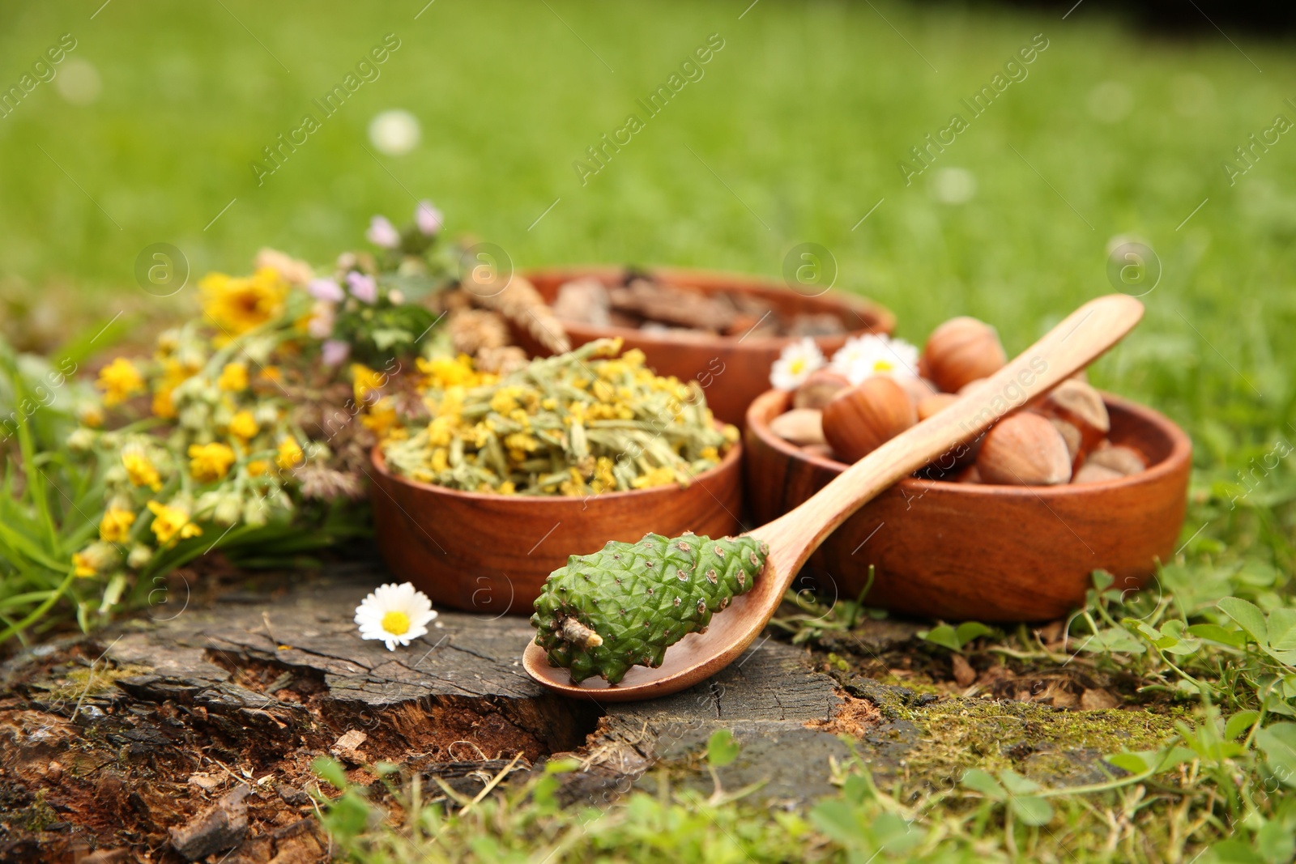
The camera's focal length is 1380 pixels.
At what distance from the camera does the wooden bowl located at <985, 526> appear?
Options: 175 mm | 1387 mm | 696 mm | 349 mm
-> 349 mm
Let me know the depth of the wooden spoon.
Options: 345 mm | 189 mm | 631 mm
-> 345 mm
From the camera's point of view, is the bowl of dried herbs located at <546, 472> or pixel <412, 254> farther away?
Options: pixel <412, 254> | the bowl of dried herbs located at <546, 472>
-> pixel <412, 254>
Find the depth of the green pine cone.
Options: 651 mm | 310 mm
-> 310 mm
